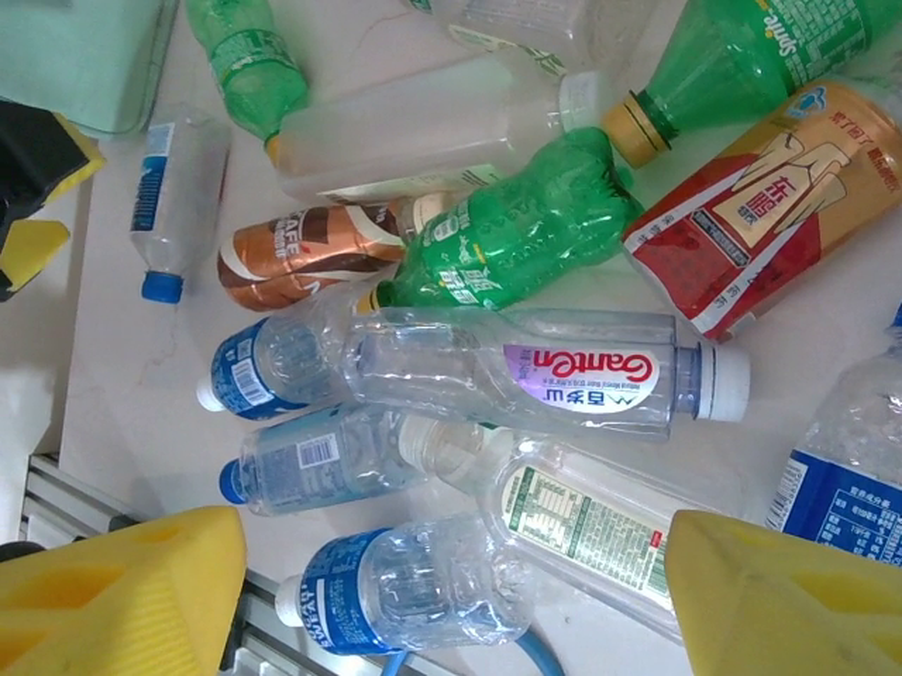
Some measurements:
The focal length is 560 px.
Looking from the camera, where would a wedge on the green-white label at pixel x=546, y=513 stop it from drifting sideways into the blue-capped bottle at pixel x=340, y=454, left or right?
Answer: left
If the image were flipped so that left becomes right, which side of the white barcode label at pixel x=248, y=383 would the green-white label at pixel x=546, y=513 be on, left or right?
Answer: left
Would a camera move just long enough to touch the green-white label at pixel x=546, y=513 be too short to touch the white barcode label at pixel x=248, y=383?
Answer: yes
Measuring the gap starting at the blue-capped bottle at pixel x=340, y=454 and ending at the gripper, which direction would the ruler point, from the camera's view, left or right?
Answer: right
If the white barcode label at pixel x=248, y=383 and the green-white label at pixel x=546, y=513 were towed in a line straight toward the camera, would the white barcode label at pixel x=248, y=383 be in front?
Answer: no
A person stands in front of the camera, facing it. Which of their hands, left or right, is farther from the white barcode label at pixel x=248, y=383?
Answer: left
